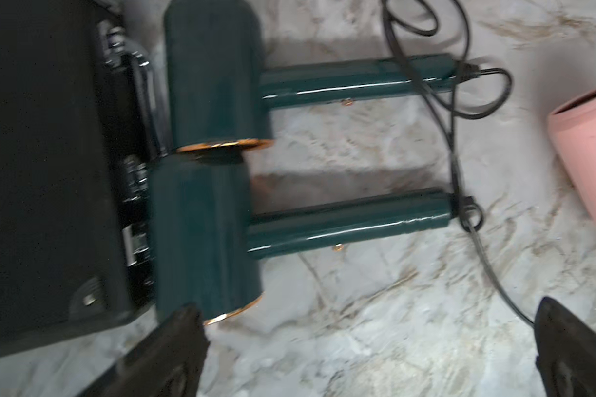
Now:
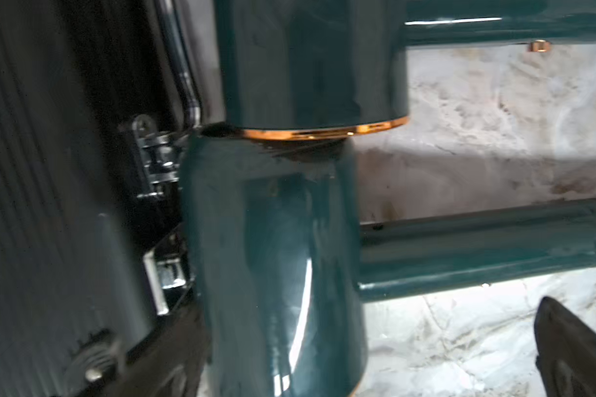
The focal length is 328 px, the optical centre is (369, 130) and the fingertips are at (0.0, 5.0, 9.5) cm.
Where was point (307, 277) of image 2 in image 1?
[212, 231]
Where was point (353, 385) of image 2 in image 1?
[241, 305]
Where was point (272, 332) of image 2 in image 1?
[192, 264]
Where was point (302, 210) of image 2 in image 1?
[210, 189]
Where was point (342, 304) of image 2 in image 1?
[235, 251]
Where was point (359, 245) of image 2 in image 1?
[249, 219]
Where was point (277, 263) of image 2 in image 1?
[194, 220]
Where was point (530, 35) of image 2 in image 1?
[337, 96]
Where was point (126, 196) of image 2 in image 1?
[118, 196]
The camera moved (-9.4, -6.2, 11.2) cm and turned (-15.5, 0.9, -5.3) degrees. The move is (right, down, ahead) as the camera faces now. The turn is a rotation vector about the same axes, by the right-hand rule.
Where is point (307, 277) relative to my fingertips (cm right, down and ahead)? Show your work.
In image 1: (212, 231)
Lens distortion: small
With the camera's turn undone = (212, 231) rotated by (15.5, -0.9, 5.3) degrees = (207, 125)
Shift in y = 125 - 277 = -152 px
Pixels from centre = 125 - 130 = -5 px
Depth = (focal length * move down - pixels from centre * move ahead) / shift = (328 * (-6.2) - (-5) * 11.2) / (-152) = (-2033.6 - (-56)) / (-152) = -1977.6 / (-152) = 13.0 cm
Right of the camera ≈ -2.4 cm
Down from the camera ≈ 5.4 cm
From the fingertips = (right, down, depth) - fingertips = (-2.4, 5.4, 13.0) - (0.0, 5.0, 9.5) = (-2.4, 0.4, 3.5) cm
Is that point where the fingertips would close? no
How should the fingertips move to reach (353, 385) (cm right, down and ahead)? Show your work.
In image 1: (241, 305)
Lens distortion: small
With the camera's turn undone = (241, 305) rotated by (15.5, -0.9, 5.3) degrees = (237, 193)
Shift in y = 193 - 385 = -192 px
Pixels from centre = 193 - 130 = 63 px
Depth = (focal length * move down - pixels from centre * move ahead) / shift = (328 * (-6.2) - 63 * 11.2) / (-192) = (-2033.6 - 705.6) / (-192) = -2739.2 / (-192) = 14.3 cm
Right of the camera ≈ -0.7 cm
Down from the camera ≈ 10.4 cm
From the fingertips = (right, down, depth) - fingertips = (-0.7, 10.4, 14.3) - (0.0, 5.0, 9.5) = (-0.7, 5.4, 4.8) cm
Is that point where the fingertips would close? no
